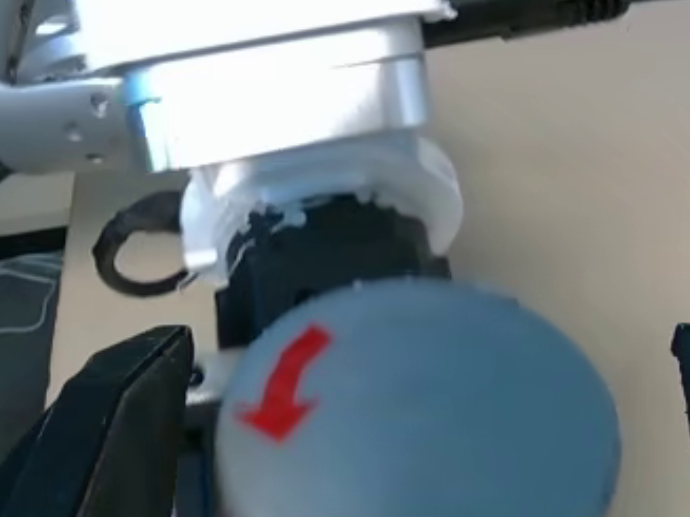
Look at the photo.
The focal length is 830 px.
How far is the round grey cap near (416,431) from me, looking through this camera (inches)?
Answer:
That's 4.2 inches.
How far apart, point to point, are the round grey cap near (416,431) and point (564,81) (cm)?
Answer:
Roughly 37.4 centimetres.
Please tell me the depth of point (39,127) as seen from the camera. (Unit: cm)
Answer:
Its depth is about 21.5 centimetres.
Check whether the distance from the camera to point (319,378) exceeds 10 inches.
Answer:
no
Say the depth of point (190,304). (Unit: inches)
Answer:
About 13.7 inches.
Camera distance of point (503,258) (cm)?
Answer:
About 36.2 centimetres from the camera.
